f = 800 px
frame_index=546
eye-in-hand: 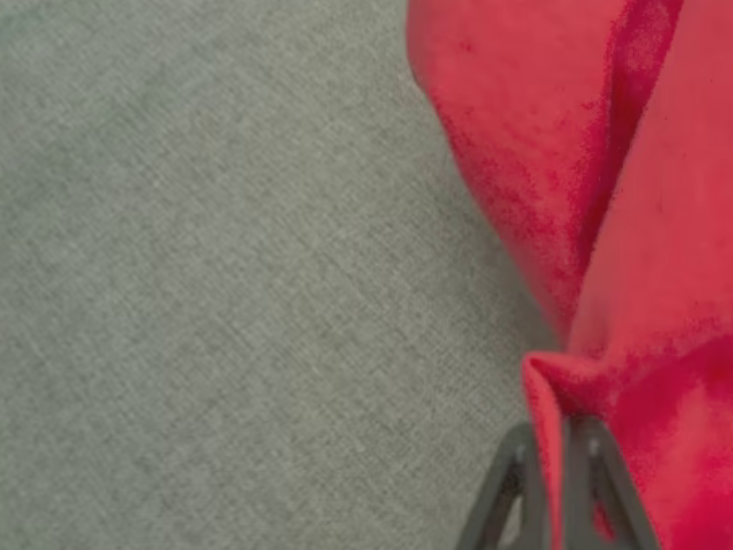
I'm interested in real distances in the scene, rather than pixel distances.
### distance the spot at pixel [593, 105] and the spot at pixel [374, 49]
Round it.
0.12 meters

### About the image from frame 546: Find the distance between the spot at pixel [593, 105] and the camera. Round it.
0.13 meters

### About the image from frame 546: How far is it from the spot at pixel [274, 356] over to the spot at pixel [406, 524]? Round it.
0.05 meters

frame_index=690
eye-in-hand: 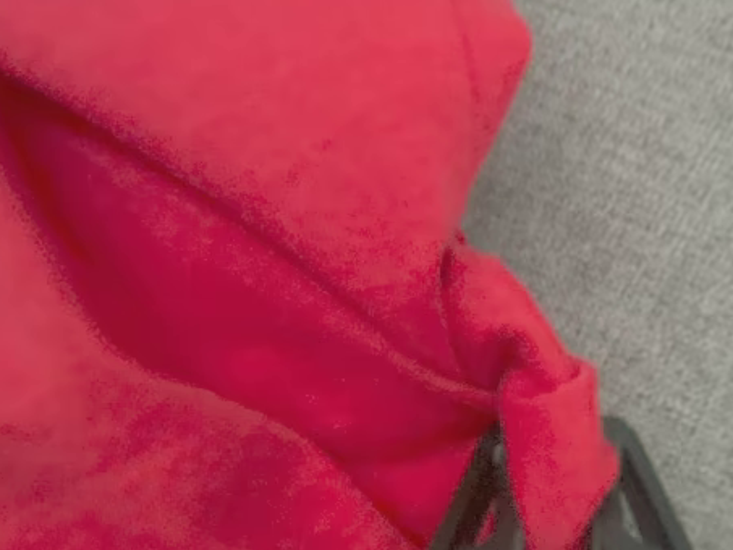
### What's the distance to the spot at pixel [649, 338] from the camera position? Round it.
0.11 meters

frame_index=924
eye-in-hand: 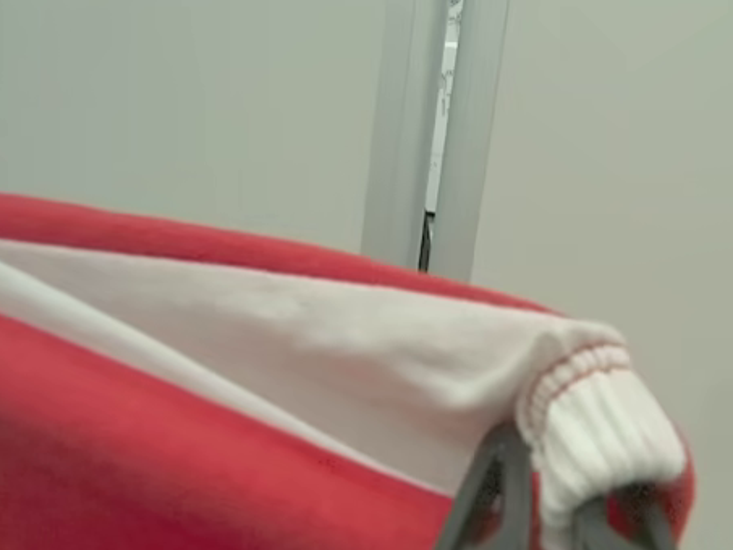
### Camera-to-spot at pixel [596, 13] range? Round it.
0.52 meters

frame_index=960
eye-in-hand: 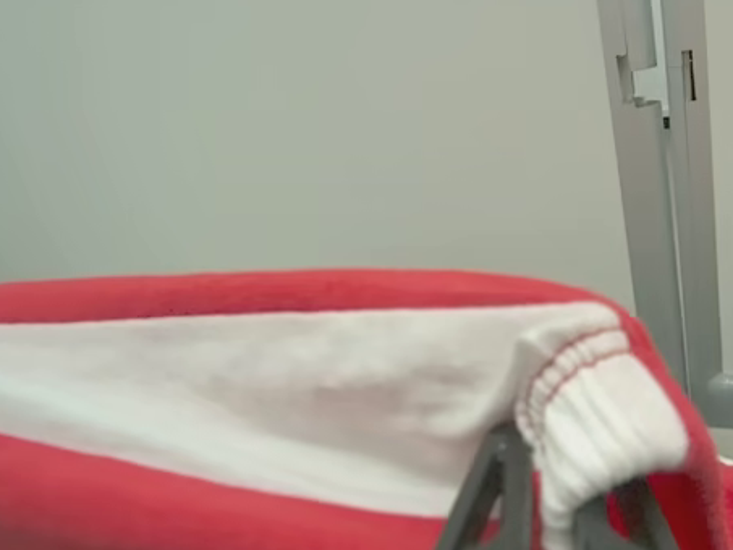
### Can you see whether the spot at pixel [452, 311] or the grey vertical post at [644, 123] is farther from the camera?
the grey vertical post at [644, 123]

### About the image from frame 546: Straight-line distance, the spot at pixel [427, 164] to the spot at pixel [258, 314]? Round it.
0.06 meters

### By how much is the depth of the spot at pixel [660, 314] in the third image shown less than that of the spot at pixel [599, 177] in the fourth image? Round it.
0.14 meters

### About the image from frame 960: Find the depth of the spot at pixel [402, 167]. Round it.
0.74 meters

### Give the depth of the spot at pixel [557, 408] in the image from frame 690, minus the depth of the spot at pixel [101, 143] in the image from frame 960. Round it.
-0.88 meters

